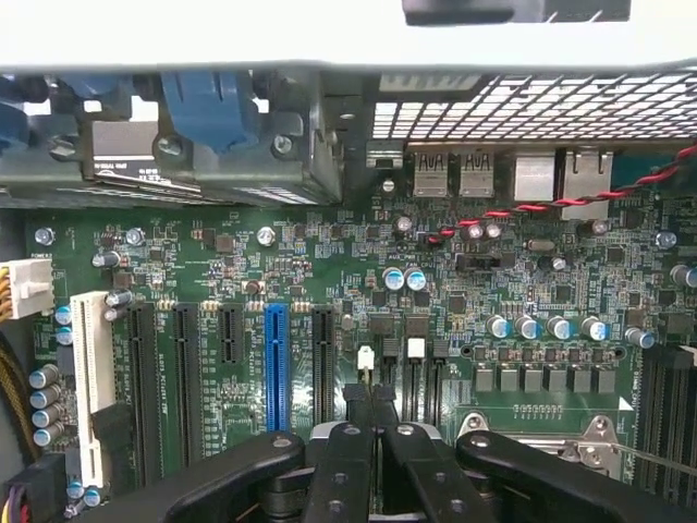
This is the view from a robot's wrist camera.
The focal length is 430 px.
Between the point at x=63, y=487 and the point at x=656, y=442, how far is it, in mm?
around 270 mm
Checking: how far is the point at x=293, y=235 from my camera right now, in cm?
around 18.7 cm
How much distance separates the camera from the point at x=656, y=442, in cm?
around 18.8 cm
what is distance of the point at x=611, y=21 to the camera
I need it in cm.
around 3.4 cm
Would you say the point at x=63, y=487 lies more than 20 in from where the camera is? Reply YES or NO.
NO
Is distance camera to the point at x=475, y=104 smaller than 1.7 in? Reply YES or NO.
NO
